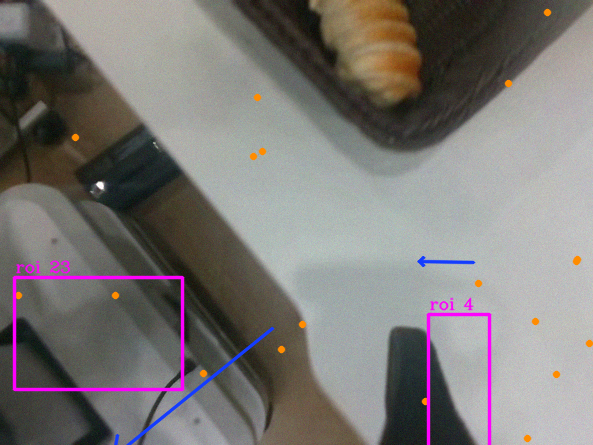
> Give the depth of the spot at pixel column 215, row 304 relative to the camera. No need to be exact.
It's roughly 130 centimetres from the lens.
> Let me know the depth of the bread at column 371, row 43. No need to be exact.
36 centimetres, roughly.
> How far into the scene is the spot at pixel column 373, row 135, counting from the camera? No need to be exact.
Looks like 33 centimetres.
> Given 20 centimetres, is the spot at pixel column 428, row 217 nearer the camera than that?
no
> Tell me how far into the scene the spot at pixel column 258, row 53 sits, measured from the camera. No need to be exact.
Roughly 43 centimetres from the viewpoint.
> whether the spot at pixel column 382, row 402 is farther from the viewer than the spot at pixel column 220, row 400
no
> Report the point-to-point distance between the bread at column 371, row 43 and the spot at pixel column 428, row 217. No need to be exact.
Around 14 centimetres.
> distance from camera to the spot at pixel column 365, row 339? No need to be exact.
Approximately 42 centimetres.
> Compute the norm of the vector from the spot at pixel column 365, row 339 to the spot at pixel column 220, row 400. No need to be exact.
They're about 41 centimetres apart.
